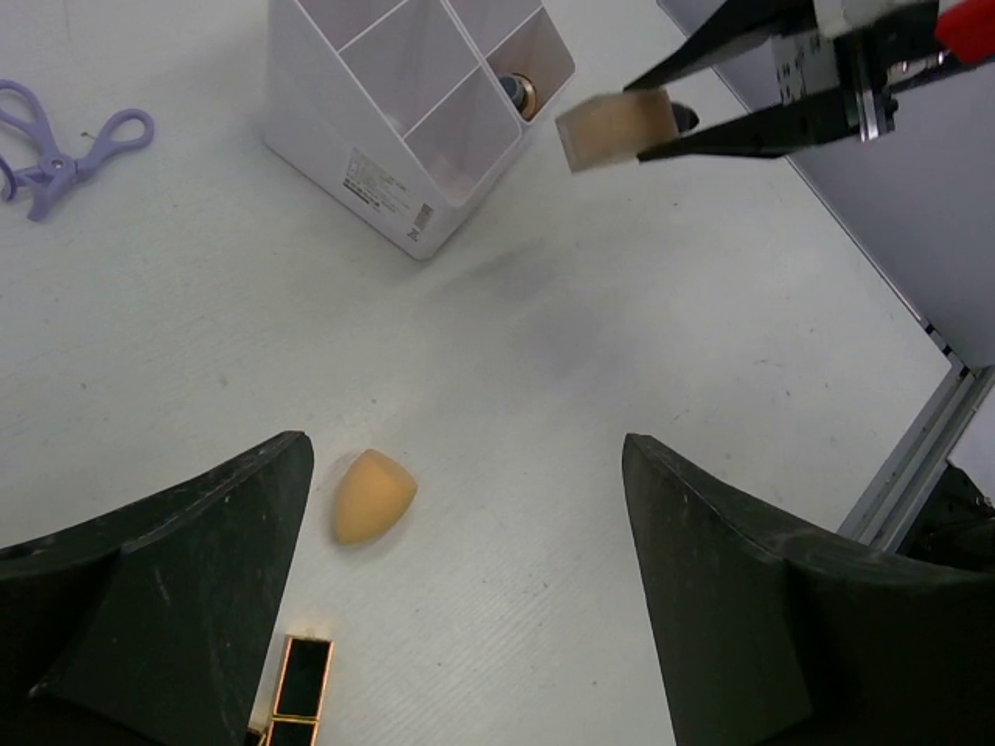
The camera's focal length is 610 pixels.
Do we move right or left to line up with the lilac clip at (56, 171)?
left
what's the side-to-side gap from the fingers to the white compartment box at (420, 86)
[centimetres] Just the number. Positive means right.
-4.3
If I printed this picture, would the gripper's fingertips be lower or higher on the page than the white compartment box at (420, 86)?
lower
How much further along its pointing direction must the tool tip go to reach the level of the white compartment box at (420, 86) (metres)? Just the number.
0.348
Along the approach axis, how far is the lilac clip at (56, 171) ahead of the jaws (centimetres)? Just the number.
23.2
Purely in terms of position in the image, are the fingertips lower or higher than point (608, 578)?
higher
